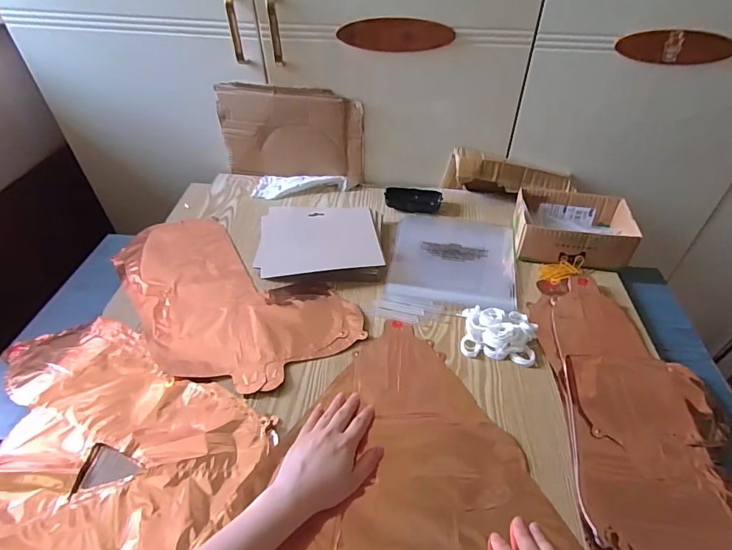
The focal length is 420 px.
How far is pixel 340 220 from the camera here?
772 millimetres

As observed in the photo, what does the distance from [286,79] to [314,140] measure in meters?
0.116

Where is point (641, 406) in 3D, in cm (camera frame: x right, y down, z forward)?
(34.4, 16.4, 50.2)

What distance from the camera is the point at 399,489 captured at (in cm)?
44.3

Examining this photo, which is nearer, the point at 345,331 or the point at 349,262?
the point at 345,331

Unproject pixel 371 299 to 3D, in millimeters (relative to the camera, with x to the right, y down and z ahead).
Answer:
(10, 40, 656)

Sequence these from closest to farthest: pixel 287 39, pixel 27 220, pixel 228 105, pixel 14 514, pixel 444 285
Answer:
pixel 14 514, pixel 444 285, pixel 287 39, pixel 228 105, pixel 27 220

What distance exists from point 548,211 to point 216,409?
651 millimetres

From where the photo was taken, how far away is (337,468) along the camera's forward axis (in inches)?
16.74

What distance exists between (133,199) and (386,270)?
2.447 ft

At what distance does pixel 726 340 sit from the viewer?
1.113m

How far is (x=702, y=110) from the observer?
784 mm

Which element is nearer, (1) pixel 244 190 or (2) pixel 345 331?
(2) pixel 345 331

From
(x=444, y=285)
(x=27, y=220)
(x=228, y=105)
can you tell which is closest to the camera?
(x=444, y=285)

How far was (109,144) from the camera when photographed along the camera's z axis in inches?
40.28

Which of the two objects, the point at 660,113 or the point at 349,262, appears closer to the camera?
the point at 349,262

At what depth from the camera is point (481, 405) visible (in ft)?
1.697

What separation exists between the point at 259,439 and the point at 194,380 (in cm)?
13.1

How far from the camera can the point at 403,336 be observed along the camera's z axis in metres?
0.603

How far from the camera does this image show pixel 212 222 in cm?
82.0

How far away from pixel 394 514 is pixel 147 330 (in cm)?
42.5

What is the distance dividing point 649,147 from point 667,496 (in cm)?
69.1

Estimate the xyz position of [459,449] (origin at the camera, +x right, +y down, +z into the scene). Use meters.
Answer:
(0.109, 0.202, 0.472)
